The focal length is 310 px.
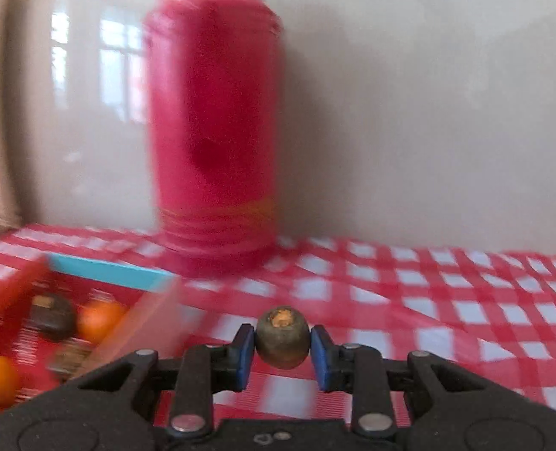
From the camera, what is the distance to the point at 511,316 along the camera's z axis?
24.6cm

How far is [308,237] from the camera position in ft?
1.468

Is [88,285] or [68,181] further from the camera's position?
[68,181]

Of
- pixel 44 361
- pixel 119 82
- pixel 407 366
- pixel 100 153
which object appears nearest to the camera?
pixel 407 366

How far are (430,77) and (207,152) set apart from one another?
0.297 metres

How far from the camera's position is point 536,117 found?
1.052 ft

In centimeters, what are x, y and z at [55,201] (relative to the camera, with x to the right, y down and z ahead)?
(-45.0, -6.0, 53.0)

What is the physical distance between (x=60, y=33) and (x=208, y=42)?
0.449 m

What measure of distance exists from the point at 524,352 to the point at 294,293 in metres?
0.225

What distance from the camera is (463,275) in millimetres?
322

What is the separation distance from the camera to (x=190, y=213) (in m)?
0.304

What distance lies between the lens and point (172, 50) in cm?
24.5

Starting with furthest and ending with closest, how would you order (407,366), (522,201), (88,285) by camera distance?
(522,201), (88,285), (407,366)

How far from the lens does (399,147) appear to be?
1.265 feet

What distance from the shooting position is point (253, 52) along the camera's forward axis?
0.267 metres

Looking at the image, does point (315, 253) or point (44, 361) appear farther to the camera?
point (315, 253)

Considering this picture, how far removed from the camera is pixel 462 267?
0.340 meters

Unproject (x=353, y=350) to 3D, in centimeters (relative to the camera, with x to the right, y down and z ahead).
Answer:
(2.4, 3.9, 9.3)

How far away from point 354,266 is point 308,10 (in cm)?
33.3

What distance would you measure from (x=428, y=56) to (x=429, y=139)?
0.115 m

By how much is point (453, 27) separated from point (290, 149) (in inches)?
11.38

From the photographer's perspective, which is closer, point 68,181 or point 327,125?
point 327,125

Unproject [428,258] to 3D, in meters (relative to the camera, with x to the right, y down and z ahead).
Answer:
(0.189, 0.038, 0.366)
